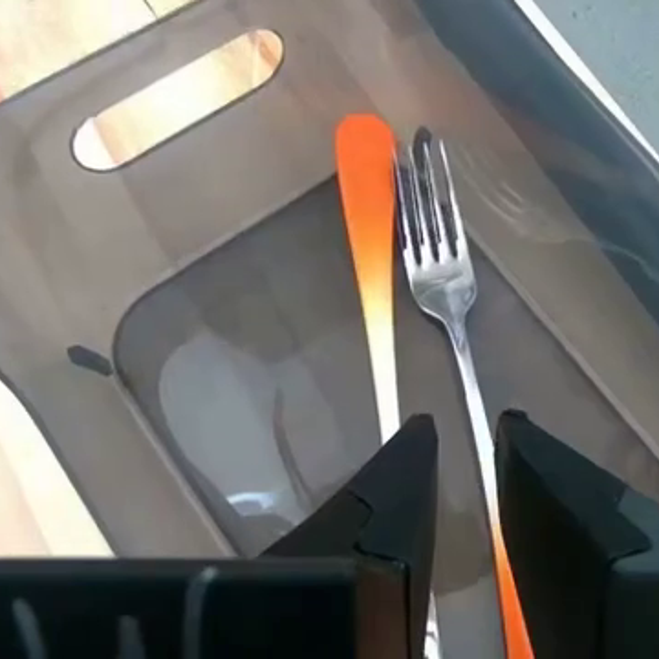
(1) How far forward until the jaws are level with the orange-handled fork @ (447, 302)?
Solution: It's 87 mm.
